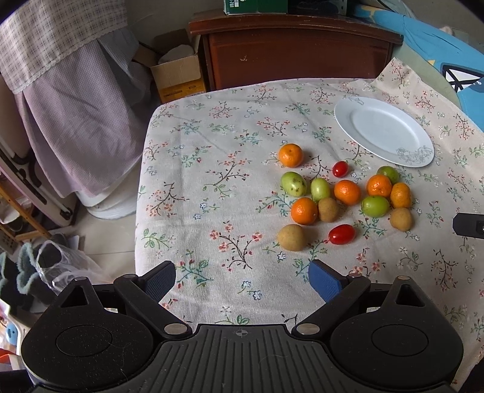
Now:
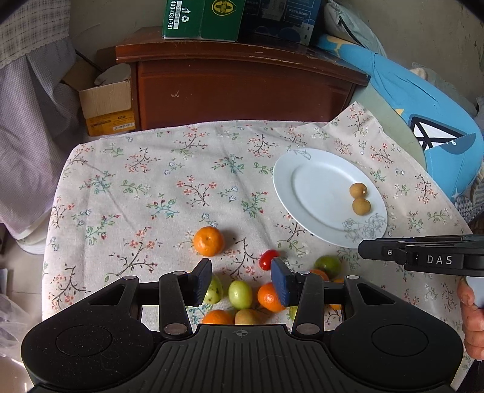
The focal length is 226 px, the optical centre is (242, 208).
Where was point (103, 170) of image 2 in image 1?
[189, 119]
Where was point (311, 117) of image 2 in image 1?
[359, 74]
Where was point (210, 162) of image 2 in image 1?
[281, 107]
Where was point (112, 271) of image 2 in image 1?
[209, 182]
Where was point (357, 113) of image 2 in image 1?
[397, 68]
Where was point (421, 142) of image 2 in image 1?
[453, 86]
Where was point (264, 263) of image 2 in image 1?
[336, 170]
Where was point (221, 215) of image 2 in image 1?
[297, 141]
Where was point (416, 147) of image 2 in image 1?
[450, 91]
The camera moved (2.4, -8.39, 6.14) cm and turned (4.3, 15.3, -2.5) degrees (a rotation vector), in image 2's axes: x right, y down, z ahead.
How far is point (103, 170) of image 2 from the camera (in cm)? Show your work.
In image 1: (189, 119)
Lens distortion: too large to triangulate
Estimated depth ≈ 29.5 cm
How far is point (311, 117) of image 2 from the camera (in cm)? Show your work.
In image 1: (359, 74)
Lens distortion: too large to triangulate
Estimated depth ≈ 46.1 cm
